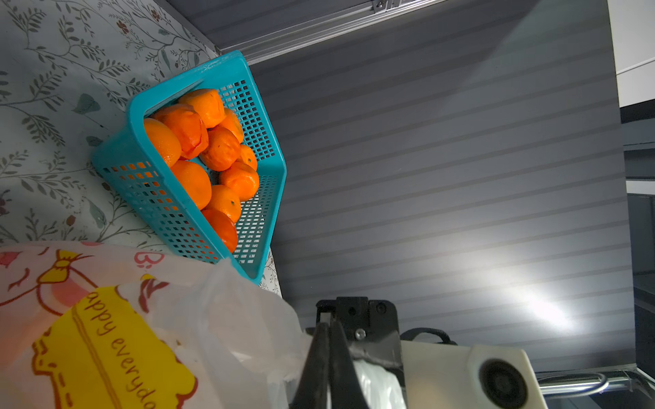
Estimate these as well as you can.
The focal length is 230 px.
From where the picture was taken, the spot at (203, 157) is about 0.40 m away.
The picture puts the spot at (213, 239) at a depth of 0.26 m.
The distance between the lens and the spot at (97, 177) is 0.25 m.
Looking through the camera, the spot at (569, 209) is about 0.59 m away.
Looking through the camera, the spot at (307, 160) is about 0.65 m away.
